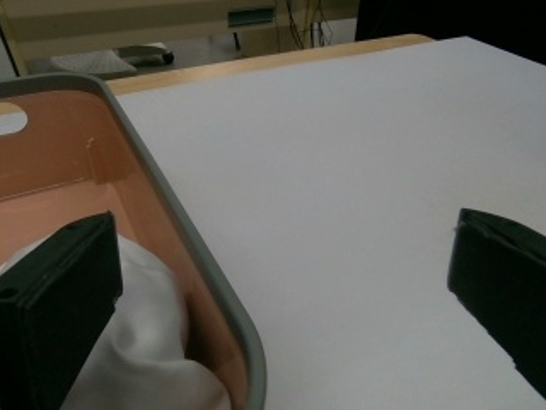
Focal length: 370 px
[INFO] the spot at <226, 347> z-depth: 13.1cm
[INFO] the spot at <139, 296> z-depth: 11.3cm
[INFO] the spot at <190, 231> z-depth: 14.6cm
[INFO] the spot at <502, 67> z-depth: 56.3cm
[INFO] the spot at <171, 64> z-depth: 202.7cm
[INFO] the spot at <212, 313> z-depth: 13.9cm
